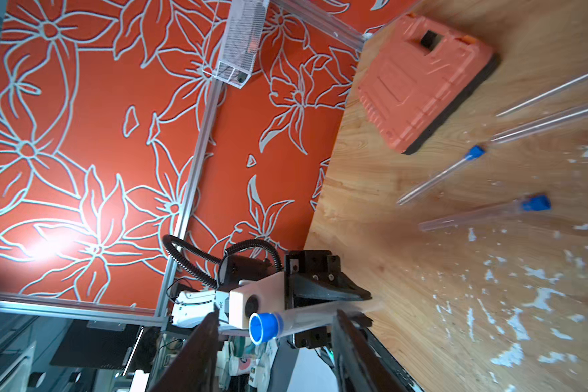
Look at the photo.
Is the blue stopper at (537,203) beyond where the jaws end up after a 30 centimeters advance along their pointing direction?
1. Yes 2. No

2. No

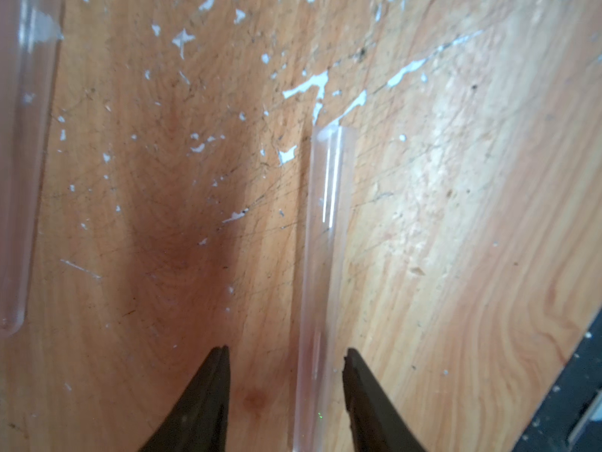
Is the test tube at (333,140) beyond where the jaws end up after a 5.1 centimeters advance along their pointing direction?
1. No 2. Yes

1. No

